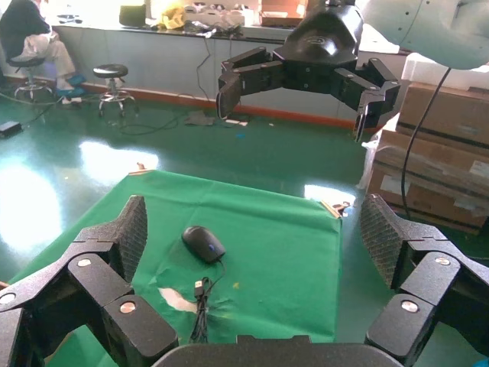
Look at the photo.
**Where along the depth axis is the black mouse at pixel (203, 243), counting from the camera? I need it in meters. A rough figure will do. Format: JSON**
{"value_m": 0.66}

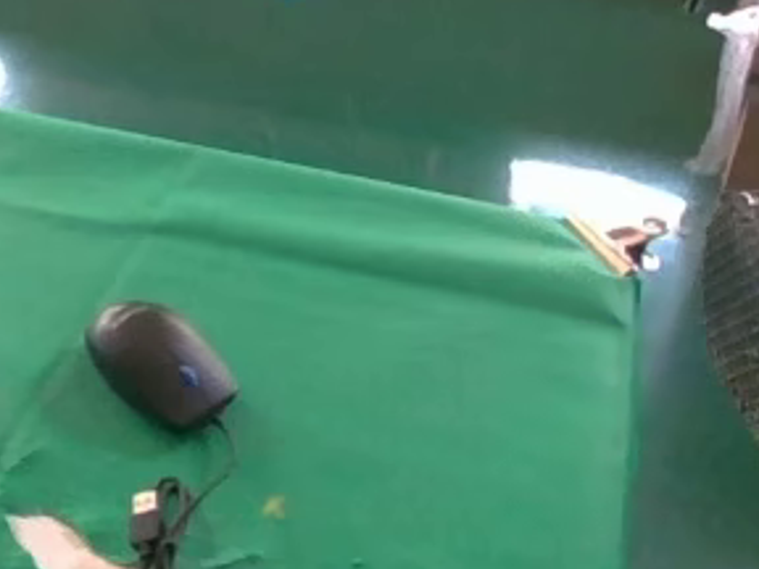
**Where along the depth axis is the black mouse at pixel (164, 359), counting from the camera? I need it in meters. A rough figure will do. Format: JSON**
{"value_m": 0.66}

